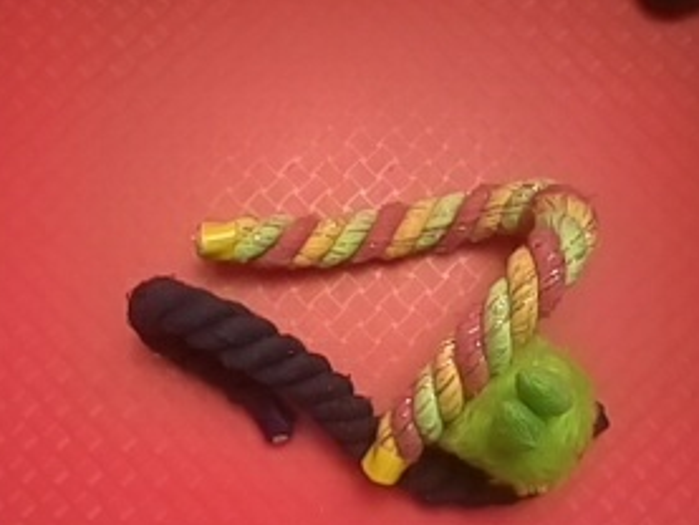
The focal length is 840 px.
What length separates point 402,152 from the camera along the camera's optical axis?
31.1 cm

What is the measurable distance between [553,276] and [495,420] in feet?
0.165

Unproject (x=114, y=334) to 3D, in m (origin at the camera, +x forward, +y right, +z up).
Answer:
(0.290, -0.083, -0.025)

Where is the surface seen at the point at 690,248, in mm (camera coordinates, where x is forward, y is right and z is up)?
(310, 124, 5)

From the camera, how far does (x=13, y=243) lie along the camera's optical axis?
295 mm

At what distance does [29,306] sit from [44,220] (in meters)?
0.032

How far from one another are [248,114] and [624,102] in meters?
0.138

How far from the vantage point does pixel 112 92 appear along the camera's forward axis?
1.014 feet

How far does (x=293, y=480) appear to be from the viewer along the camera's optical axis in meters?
0.283

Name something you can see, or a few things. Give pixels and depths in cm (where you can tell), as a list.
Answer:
- rope toy (473, 357)
- red tray (281, 6): 32.0 cm

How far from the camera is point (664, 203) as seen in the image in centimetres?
31.3

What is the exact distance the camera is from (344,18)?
1.052 ft

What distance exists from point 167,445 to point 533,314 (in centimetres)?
13.1

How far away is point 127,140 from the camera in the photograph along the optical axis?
0.306m

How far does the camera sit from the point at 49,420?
28.2cm
